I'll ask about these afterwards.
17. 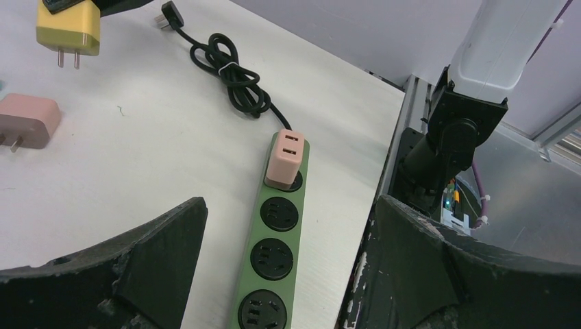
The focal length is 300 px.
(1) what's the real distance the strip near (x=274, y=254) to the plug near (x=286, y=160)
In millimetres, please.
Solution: 82 mm.
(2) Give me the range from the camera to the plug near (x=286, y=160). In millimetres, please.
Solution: 262 mm.
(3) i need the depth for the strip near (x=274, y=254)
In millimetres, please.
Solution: 250 mm.
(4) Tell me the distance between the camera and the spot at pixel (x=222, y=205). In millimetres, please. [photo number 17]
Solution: 299 mm.
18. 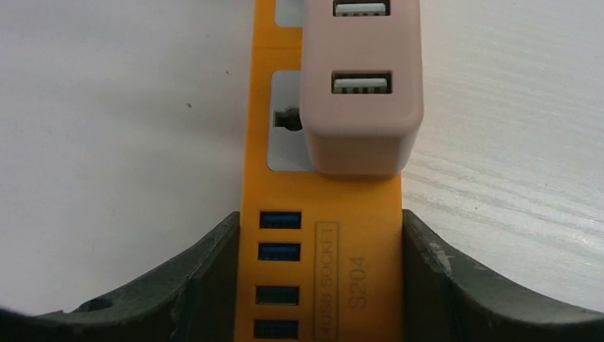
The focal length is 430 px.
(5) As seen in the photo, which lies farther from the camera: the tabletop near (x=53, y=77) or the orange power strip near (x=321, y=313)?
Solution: The tabletop.
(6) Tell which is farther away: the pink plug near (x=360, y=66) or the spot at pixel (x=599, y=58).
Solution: The spot at pixel (x=599, y=58).
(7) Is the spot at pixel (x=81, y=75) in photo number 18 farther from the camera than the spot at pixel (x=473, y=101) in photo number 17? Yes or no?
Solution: No.
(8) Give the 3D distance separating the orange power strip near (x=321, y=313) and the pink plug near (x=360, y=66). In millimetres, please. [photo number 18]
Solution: 70 mm.
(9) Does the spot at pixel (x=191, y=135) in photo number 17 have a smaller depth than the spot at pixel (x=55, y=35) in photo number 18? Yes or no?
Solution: No.
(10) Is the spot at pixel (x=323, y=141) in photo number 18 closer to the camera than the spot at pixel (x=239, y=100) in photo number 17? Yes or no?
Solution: Yes.
